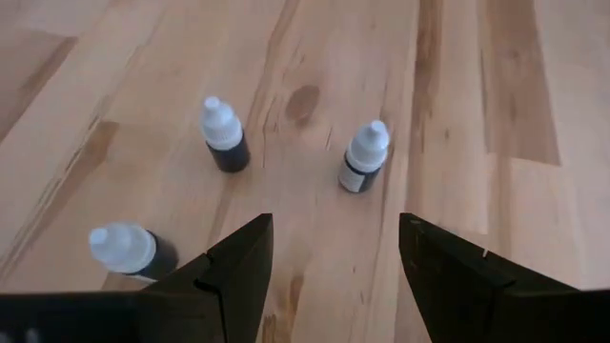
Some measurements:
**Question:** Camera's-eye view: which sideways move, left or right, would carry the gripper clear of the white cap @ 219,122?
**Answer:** right

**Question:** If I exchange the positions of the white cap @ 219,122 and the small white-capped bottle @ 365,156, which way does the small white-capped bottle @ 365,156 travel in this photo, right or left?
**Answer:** left

